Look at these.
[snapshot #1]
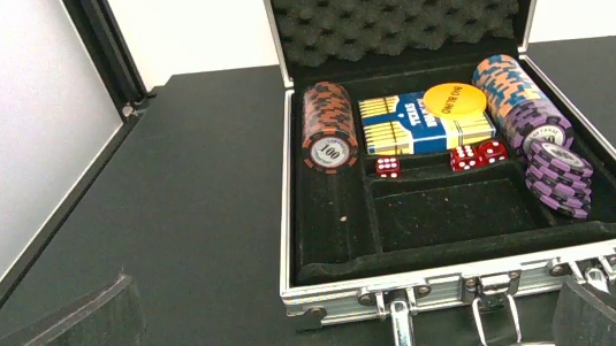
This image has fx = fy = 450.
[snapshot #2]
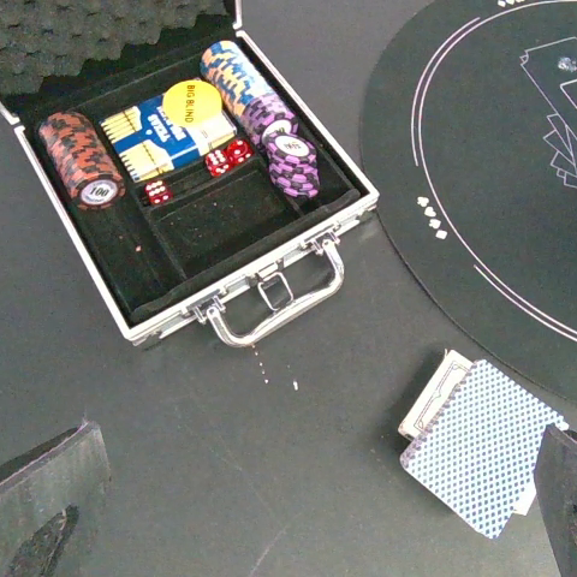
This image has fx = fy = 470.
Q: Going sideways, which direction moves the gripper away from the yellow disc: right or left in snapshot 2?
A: right
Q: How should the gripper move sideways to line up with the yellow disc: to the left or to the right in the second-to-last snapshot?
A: right
